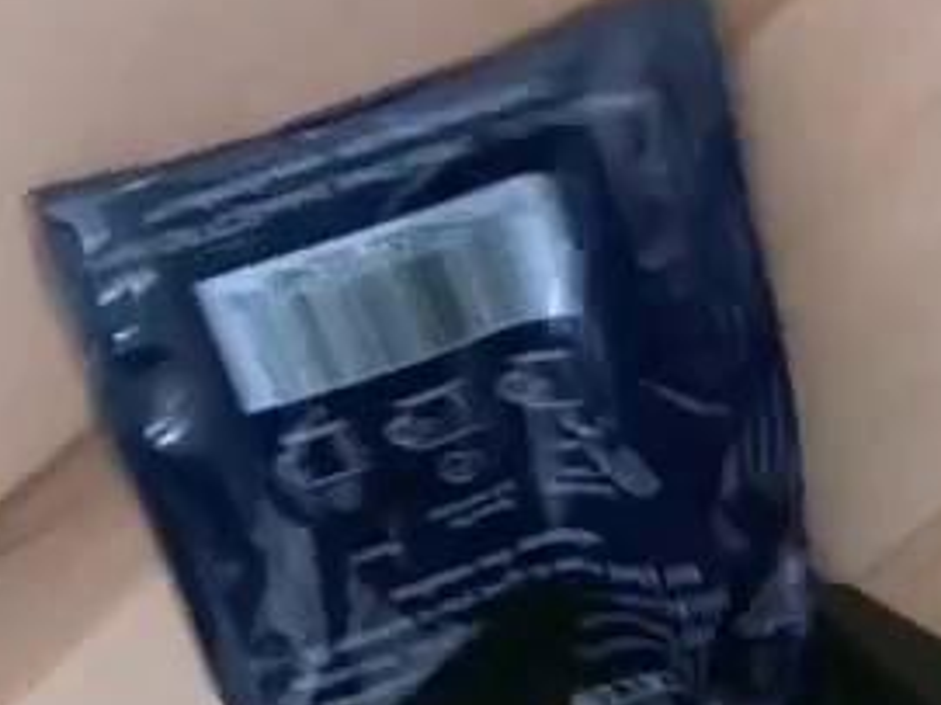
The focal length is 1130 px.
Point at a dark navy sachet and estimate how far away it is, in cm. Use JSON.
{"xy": [428, 376], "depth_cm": 9.0}
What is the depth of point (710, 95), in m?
0.084
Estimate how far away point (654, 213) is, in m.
0.084
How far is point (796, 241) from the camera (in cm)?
9.2
